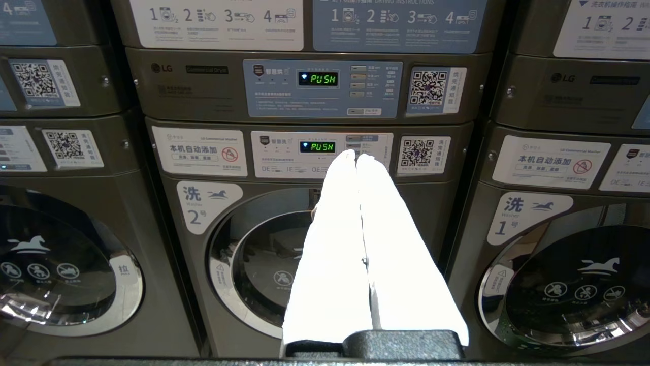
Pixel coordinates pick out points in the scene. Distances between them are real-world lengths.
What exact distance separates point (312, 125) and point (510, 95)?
0.375m

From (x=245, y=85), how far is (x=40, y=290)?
0.862 m

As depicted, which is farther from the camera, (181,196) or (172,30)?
(181,196)

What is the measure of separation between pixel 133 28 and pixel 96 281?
69.7 centimetres

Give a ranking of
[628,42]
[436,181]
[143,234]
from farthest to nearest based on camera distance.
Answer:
[143,234], [436,181], [628,42]

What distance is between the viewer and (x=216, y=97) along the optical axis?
61.6cm

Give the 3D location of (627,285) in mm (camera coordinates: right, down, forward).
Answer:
(759, 250, 846)

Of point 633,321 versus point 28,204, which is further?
point 633,321

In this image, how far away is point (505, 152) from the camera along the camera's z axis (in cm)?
67.3

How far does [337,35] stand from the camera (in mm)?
558

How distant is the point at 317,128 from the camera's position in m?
0.645

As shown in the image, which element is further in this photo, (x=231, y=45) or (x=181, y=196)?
(x=181, y=196)

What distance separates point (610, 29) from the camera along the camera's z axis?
534mm

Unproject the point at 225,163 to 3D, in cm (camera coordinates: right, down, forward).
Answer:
(-20.9, -4.8, 69.0)

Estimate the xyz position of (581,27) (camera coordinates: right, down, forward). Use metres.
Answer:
(0.408, -0.256, 0.537)

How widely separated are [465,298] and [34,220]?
43.36 inches

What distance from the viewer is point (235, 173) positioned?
701 millimetres

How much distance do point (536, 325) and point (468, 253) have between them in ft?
1.098

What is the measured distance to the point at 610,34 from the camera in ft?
1.761

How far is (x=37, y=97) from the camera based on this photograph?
0.627m

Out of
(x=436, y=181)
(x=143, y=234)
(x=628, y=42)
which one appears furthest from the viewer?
(x=143, y=234)

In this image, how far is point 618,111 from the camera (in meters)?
0.598

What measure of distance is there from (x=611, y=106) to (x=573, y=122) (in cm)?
6.0
